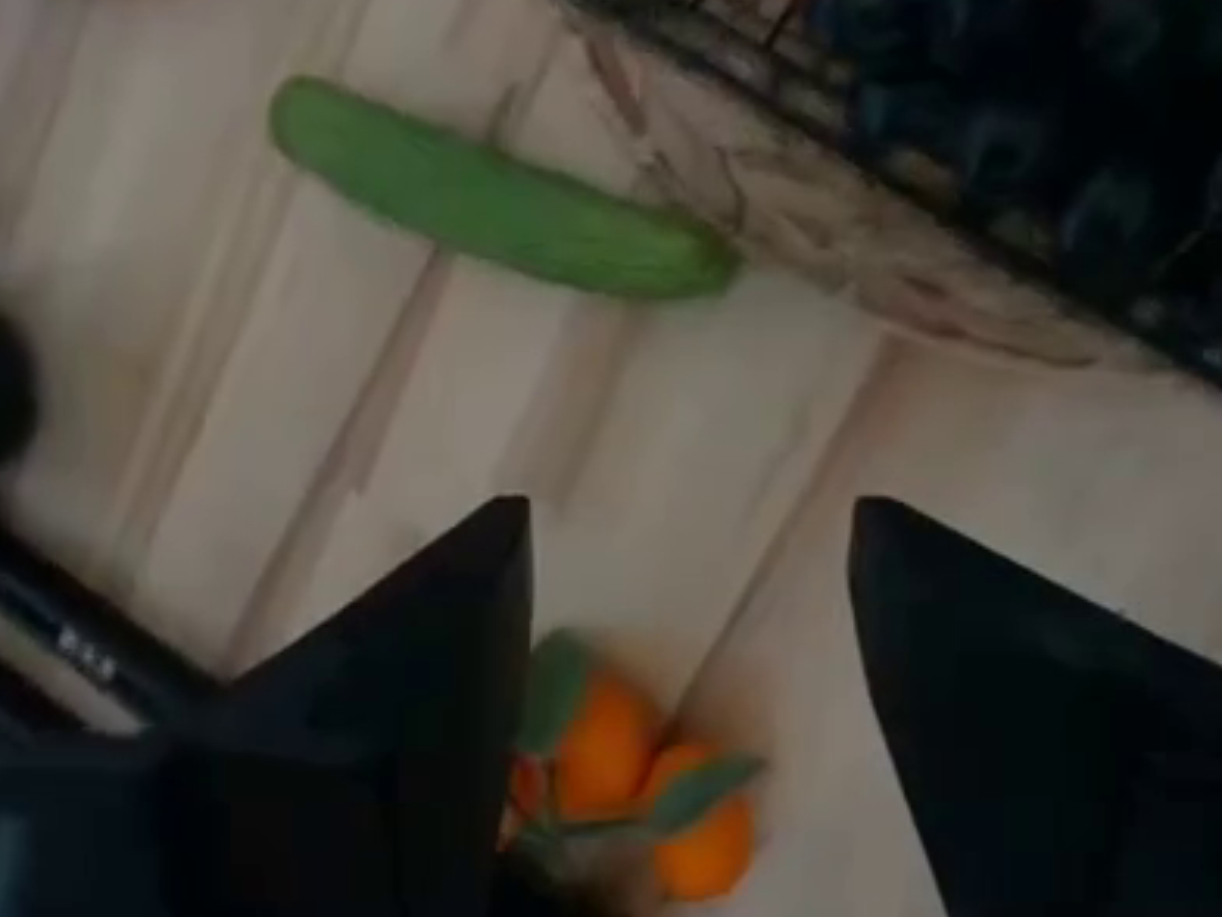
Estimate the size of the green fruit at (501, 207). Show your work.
Actual size ≈ 15.7 cm
Endpoints: (272, 121), (719, 290)
Apparent size = √((719 - 272)² + (290 - 121)²) = 478 px
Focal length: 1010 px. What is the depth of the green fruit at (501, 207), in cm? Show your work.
Distance = focal length × actual size / apparent size = 1010 × 15.7 / 478 = 33.2 cm
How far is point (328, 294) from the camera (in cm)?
36.3
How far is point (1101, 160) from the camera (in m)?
0.147
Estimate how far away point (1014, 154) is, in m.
0.145
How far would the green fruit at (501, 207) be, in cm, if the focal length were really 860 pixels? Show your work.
Distance = focal length × actual size / apparent size = 860 × 15.7 / 478 = 28.2 cm
